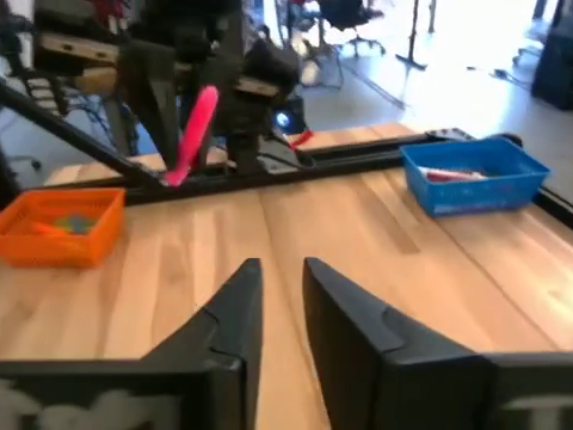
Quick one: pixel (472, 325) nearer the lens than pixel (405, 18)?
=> yes
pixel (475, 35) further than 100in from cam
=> yes
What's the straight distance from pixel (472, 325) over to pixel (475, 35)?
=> About 190.1in.
